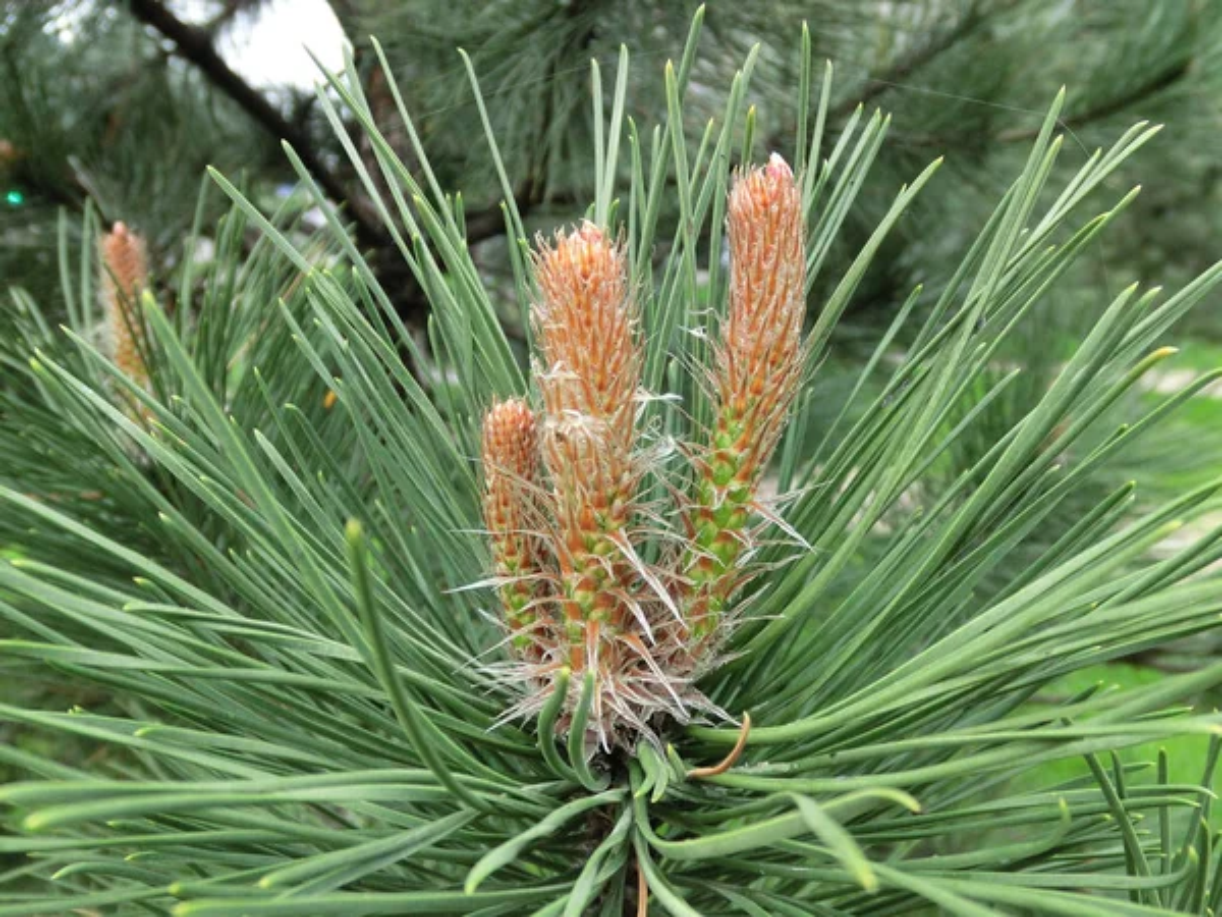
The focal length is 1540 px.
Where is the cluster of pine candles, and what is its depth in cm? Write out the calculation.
Location: (607, 461)
Edge pixels: (540, 247), (717, 712)
Size in pixels = sqrt((717 - 540)**2 + (712 - 247)**2) = 498 px
Physical size ~ 8.3 cm
Distance = focal length * physical size / size in pixels = 1540 * 8.3 / 498 = 25.7 cm
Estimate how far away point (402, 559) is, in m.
0.311
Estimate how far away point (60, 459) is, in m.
0.368
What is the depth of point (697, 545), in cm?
26.5
